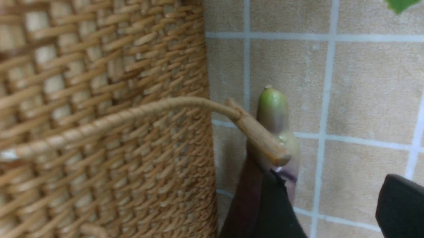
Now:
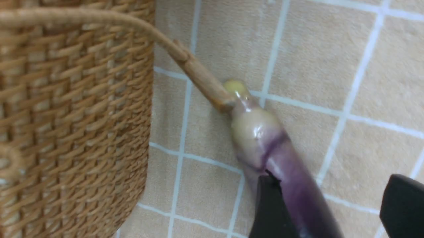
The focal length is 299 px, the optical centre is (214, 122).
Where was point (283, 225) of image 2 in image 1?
on the gripper
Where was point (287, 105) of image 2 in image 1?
[349, 144]
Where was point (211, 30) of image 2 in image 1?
[261, 82]
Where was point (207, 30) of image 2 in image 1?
[257, 81]
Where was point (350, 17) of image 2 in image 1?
[403, 50]
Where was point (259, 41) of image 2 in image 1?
[309, 86]
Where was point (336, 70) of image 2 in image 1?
[397, 104]
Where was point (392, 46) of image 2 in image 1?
out of view
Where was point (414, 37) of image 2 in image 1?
out of view
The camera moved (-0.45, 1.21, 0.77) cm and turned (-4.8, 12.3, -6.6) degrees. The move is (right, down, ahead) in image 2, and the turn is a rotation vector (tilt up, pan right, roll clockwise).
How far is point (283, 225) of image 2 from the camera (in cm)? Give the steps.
Match in image 1: it moves with the camera, so can't triangulate
Estimated depth: about 7.9 cm
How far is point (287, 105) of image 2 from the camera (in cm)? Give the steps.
Match in image 1: (349, 144)
Lens distortion: small
Without the rotation = (349, 144) rotated by (4.8, -12.3, 6.6) degrees = (276, 129)
Shift in y = 129 - 105 = 24 px
Pixels from centre = 129 - 122 = 7 px
Depth = (focal length * move down - pixels from centre * move ahead) / shift = (299 * 1.21 - 7 * 0.77) / 24 = (361.79 - 5.39) / 24 = 356.4 / 24 = 14.8 cm
